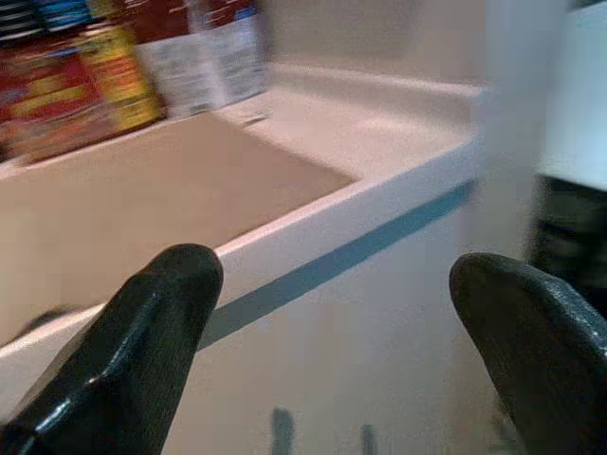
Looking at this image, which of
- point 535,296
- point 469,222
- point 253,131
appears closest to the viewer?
point 535,296

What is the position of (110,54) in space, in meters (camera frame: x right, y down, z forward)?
(-0.213, -0.187, 0.417)

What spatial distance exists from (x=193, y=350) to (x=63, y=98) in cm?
42.8

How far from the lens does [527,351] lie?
7.4cm

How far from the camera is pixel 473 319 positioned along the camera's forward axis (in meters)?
0.093

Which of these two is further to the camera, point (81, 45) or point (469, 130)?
point (81, 45)

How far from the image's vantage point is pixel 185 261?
0.086 meters

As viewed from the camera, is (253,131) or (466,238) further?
(253,131)

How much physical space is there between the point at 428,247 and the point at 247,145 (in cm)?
18.4

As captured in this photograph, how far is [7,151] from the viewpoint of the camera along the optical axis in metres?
0.412

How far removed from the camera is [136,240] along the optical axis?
0.800 ft

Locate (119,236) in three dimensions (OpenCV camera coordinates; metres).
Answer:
(-0.122, 0.007, 0.251)

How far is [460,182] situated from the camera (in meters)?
0.276

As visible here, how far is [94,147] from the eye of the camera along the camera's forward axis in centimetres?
42.7

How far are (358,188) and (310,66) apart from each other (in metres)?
0.253

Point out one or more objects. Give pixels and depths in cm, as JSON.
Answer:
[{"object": "white counter", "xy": [360, 213], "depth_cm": 24.1}]

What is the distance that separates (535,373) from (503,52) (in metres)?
0.237

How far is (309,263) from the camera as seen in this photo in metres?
0.240
